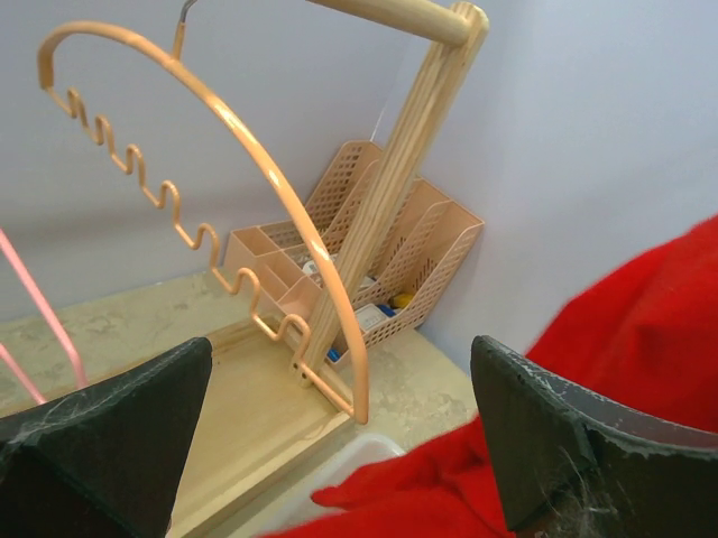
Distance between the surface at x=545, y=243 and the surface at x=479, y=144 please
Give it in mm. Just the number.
224
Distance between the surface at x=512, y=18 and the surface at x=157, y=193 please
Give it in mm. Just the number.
655
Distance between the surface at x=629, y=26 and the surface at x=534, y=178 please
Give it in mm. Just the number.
255
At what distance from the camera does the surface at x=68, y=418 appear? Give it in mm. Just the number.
78
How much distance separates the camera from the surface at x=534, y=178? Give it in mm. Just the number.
774
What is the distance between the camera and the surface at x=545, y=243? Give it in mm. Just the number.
786
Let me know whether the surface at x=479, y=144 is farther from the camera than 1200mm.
no
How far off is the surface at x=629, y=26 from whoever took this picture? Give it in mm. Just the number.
632
